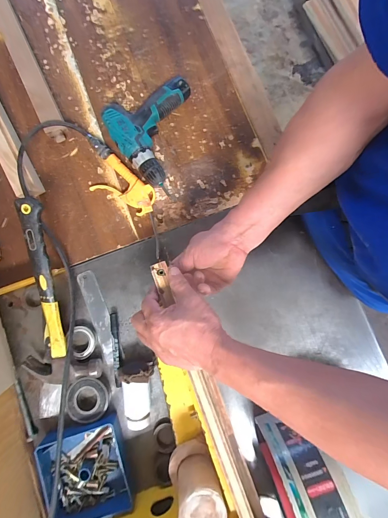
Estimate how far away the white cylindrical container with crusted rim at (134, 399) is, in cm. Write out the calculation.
Edge pixels: (138, 359), (132, 431)
Physical span: about 12.5 cm
Span in the image = sqrt((138 - 132)^2 + (431 - 359)^2) = 72 px
Focal length: about 270 px
Depth = focal length * physical span / span in the image = 270 * 12.5 / 72 = 46.9 cm
